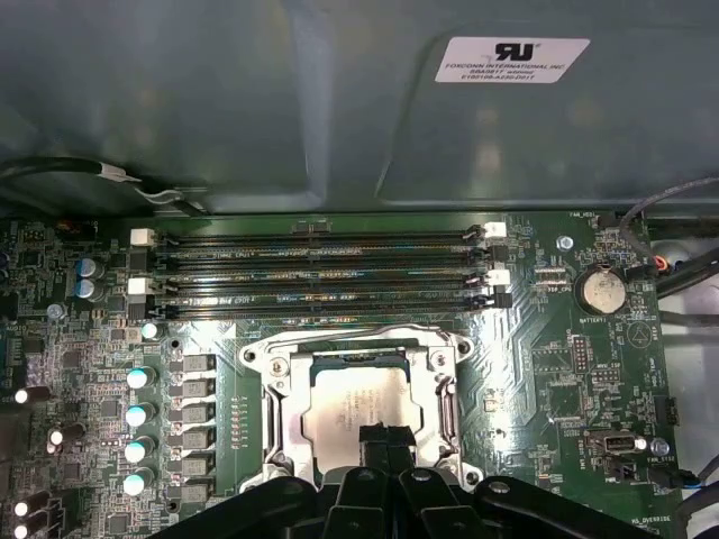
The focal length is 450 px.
deeper of the cpu seen at (x=362, y=394) and the spot at (x=621, y=54): the cpu seen at (x=362, y=394)
the spot at (x=654, y=343) camera range: 20.9 cm
point-to-point distance the cpu seen at (x=362, y=394)–the spot at (x=621, y=54): 14.6 cm
distance from the spot at (x=689, y=376) to the spot at (x=664, y=289): 4.6 cm
distance from camera to the spot at (x=710, y=201): 21.4 cm
estimated depth of the spot at (x=689, y=376): 22.2 cm
camera range to the spot at (x=664, y=289): 22.3 cm
range the spot at (x=654, y=343) to the spot at (x=710, y=201): 7.5 cm
